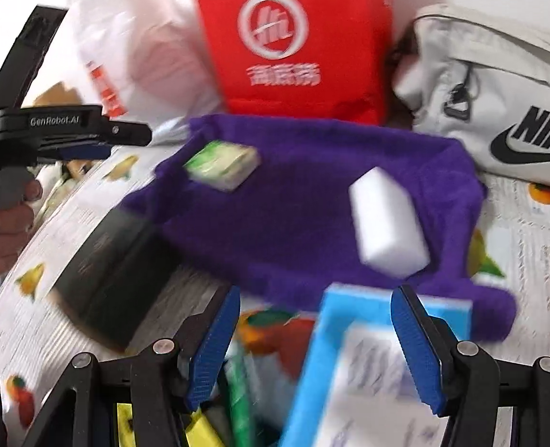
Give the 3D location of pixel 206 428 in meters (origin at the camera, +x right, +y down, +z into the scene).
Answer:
(-0.051, 0.136, 0.160)

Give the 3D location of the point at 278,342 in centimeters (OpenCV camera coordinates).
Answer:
(0.1, 9.1, 21.5)

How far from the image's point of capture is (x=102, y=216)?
1.240 feet

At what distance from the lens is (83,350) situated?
24.1cm

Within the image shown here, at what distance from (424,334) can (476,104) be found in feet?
0.893

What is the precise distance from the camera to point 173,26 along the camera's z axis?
392 millimetres

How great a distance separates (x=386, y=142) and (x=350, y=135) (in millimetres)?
43

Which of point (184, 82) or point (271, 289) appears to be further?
point (184, 82)

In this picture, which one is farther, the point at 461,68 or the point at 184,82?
the point at 184,82

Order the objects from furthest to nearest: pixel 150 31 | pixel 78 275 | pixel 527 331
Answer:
pixel 150 31 > pixel 78 275 > pixel 527 331

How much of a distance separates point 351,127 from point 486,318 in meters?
0.249

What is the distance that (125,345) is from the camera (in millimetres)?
235

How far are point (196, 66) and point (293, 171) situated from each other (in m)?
0.234

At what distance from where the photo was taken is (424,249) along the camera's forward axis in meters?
0.208

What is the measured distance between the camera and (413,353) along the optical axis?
83mm

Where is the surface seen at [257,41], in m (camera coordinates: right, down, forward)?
(-0.028, -0.218, 0.310)

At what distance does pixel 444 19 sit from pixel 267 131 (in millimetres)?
256

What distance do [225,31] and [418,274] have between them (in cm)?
35.4

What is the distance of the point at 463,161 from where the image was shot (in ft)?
0.799

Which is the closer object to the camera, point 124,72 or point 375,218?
point 375,218

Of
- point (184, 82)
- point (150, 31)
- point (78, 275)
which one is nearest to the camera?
point (78, 275)

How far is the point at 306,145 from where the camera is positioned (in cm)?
35.7

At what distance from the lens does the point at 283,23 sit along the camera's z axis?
27.8 centimetres
